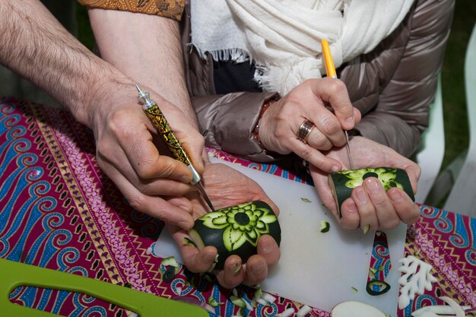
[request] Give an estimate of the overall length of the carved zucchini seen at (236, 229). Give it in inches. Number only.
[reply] 4
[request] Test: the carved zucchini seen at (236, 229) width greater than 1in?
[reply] yes
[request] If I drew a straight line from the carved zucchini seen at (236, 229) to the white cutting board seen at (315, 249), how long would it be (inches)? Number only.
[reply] 5
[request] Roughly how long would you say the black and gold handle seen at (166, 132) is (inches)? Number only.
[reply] 5
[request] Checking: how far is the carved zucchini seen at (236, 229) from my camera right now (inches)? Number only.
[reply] 31
